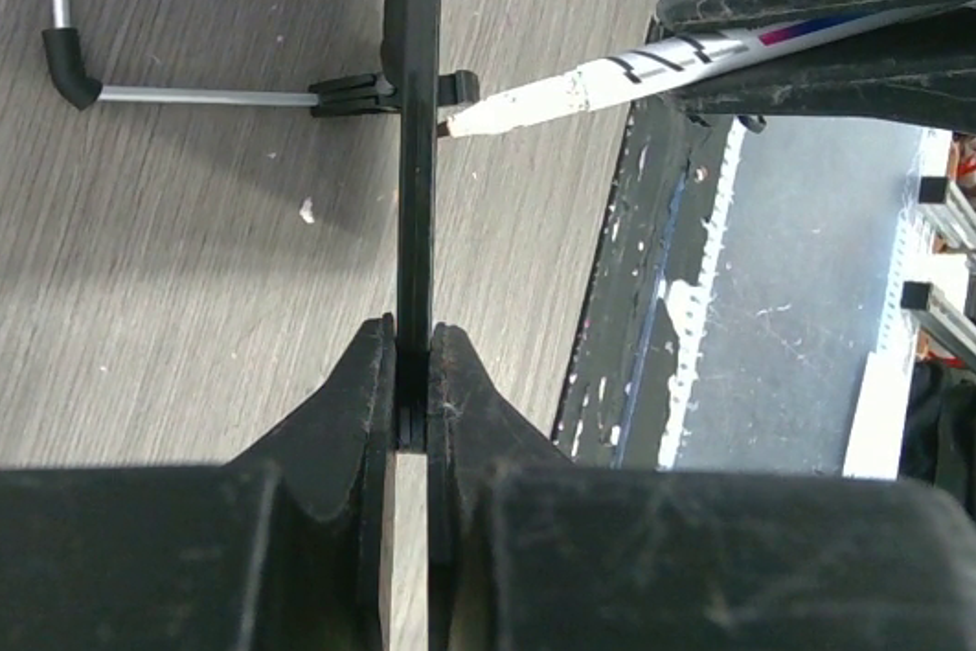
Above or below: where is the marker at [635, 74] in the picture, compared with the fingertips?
above
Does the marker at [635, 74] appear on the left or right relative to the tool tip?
right
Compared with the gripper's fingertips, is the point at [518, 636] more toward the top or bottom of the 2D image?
bottom
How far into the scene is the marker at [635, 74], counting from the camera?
approx. 16.2 centimeters
